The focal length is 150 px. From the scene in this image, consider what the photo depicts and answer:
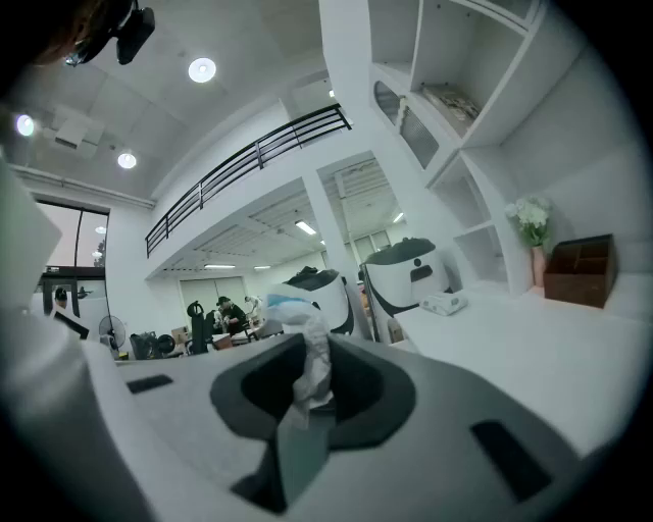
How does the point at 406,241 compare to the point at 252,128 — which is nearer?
the point at 406,241

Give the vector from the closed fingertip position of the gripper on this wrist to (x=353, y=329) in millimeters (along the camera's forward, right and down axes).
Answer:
(878, 216, 420)

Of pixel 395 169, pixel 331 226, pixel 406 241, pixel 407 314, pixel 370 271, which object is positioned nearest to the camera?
pixel 407 314

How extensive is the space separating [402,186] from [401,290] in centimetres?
103.8

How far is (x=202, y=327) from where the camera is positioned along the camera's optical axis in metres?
1.207

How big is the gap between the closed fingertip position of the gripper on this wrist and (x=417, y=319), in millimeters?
553

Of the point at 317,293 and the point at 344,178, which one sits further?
the point at 344,178

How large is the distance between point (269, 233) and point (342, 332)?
2959 mm

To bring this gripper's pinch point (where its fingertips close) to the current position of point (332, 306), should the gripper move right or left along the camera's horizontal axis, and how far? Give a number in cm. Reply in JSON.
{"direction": "right", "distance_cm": 6.8}

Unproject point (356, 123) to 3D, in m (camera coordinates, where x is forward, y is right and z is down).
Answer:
(1.669, 0.461, -1.857)

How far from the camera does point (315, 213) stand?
5.861 feet

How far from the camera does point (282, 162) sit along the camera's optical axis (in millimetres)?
1920

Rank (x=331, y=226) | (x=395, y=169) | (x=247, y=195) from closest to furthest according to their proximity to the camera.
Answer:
(x=395, y=169), (x=331, y=226), (x=247, y=195)

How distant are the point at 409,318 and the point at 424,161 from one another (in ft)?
2.172

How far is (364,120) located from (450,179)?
1.492 metres

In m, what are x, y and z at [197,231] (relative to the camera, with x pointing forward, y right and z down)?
(2.205, -2.151, -0.488)

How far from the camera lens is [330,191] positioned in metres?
2.774

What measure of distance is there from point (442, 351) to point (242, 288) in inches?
245.18

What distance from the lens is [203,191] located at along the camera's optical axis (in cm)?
239.7

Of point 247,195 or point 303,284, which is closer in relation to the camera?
point 303,284

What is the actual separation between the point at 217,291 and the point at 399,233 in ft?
23.510

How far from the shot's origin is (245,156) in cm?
223.1

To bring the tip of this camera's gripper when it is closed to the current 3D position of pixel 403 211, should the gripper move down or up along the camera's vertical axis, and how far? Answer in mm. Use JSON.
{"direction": "up", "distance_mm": 590}

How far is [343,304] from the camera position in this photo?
3.344ft

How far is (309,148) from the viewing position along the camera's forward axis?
6.087ft

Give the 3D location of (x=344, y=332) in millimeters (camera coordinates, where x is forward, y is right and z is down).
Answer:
(949, 141, 476)

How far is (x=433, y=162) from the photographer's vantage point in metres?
0.481
